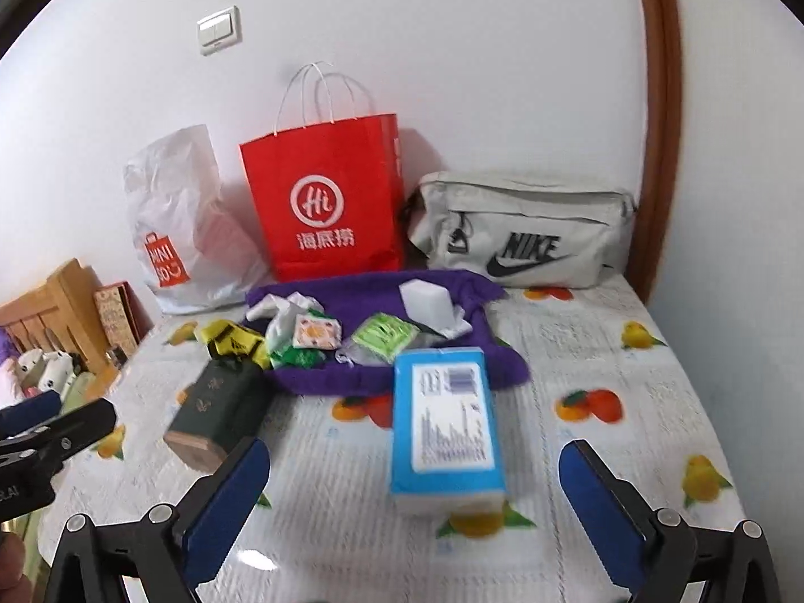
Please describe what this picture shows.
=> A robotic gripper is positioned over a table with a fruit-patterned covering, which holds several bags, boxes and a purple cloth or container with small items on it.
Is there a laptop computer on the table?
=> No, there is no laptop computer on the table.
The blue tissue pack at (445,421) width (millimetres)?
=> 87 millimetres
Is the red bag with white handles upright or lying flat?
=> Upright.
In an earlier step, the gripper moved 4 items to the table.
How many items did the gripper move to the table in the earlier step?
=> 4 items.
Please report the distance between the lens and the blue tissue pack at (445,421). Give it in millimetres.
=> 290 millimetres
